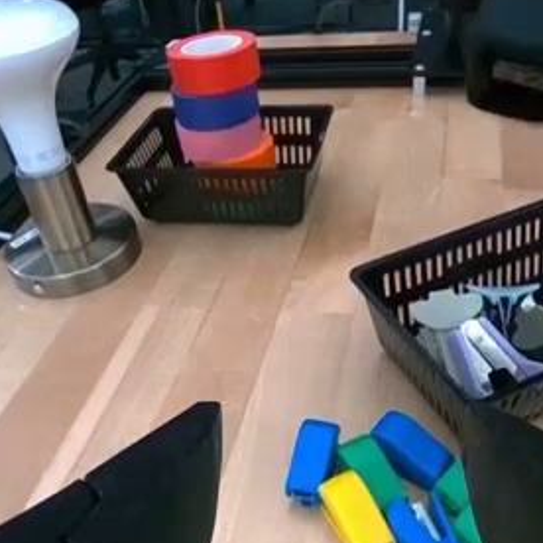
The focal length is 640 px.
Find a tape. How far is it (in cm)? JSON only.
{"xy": [211, 58], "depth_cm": 42.8}
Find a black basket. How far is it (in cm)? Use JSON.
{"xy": [181, 193], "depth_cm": 48.4}
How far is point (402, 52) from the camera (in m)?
0.711
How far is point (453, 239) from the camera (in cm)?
35.4
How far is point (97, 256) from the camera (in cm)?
45.9
